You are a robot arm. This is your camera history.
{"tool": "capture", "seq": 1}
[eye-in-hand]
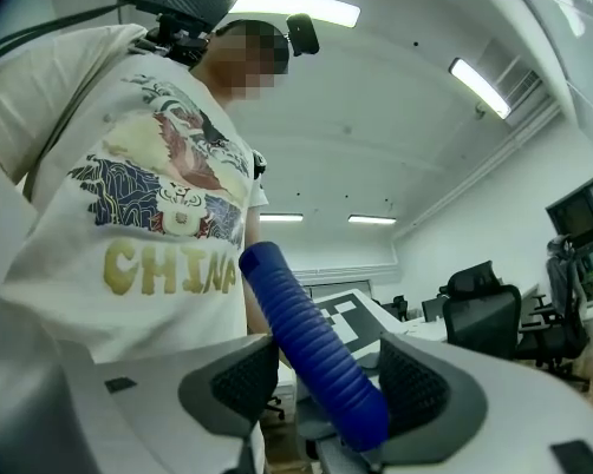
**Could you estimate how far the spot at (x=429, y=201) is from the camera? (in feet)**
~12.6 feet

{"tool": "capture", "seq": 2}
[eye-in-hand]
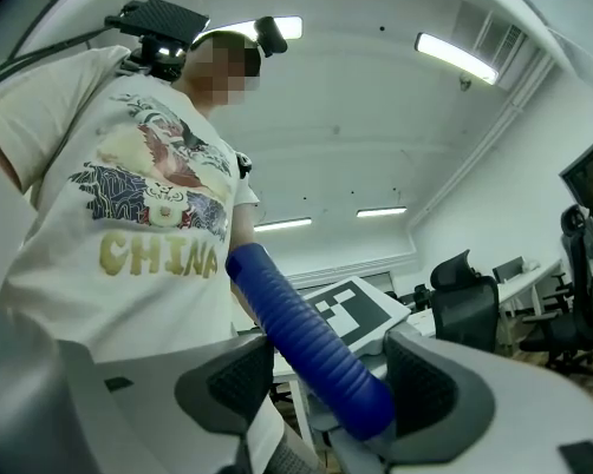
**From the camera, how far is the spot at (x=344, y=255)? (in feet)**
~16.5 feet

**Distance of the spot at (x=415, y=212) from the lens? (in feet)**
~15.2 feet

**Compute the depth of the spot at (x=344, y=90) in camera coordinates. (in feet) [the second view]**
~7.1 feet

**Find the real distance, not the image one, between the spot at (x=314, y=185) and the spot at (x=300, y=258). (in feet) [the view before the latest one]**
~6.9 feet

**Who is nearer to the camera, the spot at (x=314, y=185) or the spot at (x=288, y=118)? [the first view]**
the spot at (x=288, y=118)

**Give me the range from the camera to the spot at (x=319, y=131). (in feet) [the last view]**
~9.1 feet

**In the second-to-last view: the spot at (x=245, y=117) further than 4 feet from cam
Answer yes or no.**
yes

